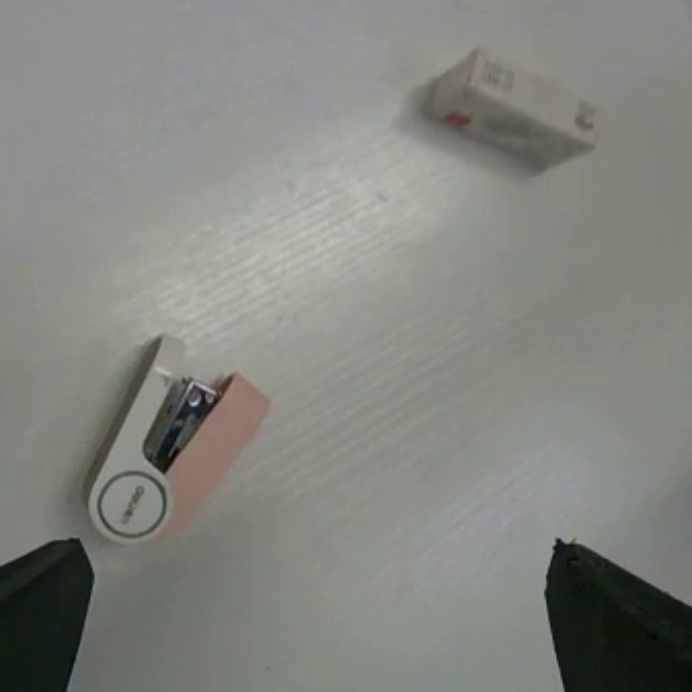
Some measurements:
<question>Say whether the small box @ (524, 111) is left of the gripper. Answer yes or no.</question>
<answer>no</answer>
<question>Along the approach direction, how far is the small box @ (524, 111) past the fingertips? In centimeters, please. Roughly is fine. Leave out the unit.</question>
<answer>19</answer>
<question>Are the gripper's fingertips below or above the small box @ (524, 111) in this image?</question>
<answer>below</answer>
